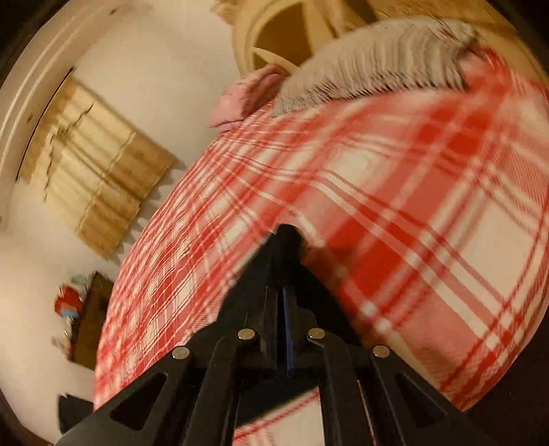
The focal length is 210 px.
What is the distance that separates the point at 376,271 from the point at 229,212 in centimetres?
36.6

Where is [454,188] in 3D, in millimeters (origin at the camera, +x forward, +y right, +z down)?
(101, 120, -32)

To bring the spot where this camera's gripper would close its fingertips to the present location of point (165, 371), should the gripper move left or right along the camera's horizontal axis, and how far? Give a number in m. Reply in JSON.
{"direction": "left", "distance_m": 0.038}

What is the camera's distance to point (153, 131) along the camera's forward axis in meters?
1.748

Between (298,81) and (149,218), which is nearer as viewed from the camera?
(298,81)

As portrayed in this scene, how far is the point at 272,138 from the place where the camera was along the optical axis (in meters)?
0.526

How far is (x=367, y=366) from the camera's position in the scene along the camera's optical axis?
0.060 meters

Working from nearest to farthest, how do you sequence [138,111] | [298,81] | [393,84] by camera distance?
[393,84] < [298,81] < [138,111]

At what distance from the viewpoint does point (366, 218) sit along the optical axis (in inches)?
6.05

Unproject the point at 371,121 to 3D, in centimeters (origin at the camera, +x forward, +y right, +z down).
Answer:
(23.2, 12.8, -15.4)

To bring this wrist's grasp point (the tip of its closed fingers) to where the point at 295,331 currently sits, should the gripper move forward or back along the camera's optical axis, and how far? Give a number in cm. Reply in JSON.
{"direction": "back", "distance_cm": 5.0}

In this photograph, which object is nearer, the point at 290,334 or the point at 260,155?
the point at 290,334

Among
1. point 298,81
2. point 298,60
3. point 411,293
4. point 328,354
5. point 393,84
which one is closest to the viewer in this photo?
point 328,354

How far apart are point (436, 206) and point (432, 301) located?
0.204 feet

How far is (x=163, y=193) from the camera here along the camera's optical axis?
2.102m

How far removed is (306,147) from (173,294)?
412 millimetres

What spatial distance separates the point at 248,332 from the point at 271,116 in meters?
0.736

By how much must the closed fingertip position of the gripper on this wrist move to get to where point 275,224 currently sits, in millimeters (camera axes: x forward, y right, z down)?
(131, -2, -51)

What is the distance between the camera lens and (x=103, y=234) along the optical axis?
6.220 ft

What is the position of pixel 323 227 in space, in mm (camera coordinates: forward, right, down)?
(187, 42, -8)

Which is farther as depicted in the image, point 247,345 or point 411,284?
point 411,284

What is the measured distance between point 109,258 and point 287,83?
2728 millimetres

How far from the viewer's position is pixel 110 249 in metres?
2.007

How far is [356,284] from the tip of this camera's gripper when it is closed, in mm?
52

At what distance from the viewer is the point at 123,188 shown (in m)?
1.794

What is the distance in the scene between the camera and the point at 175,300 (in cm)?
39.7

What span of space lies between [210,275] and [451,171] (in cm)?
35.5
